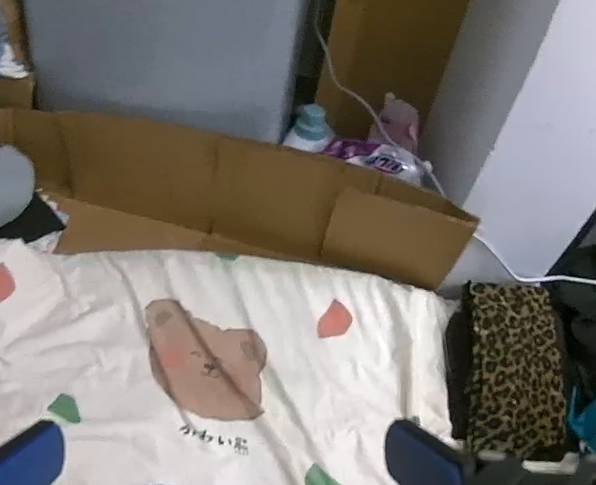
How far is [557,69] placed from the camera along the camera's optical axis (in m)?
0.544

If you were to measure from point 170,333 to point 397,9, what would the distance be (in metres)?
0.670

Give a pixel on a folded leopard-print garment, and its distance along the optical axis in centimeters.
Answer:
[511,366], 71.0 centimeters

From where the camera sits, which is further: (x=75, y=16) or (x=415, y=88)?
(x=415, y=88)

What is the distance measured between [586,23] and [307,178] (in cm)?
47.2

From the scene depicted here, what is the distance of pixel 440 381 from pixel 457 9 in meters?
0.632

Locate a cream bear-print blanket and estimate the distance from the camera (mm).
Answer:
(229, 372), 682 mm

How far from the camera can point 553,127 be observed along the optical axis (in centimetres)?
60.9

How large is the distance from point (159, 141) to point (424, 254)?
46.3cm

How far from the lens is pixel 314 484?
23.17 inches

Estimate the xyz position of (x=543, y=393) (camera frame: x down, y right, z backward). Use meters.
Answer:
(0.225, 0.403, -0.700)

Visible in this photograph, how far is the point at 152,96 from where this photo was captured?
2.479ft

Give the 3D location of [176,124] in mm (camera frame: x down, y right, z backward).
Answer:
(-186, -184, -742)

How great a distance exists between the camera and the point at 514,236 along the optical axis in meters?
0.772

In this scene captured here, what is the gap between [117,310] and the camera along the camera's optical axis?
2.328ft

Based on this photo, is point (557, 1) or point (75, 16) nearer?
point (557, 1)

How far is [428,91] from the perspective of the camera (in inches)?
35.91

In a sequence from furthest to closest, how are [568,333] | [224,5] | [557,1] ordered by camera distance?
1. [568,333]
2. [224,5]
3. [557,1]

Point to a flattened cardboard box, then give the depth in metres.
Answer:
[229, 190], 0.807 metres

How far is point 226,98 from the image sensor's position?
0.753 m
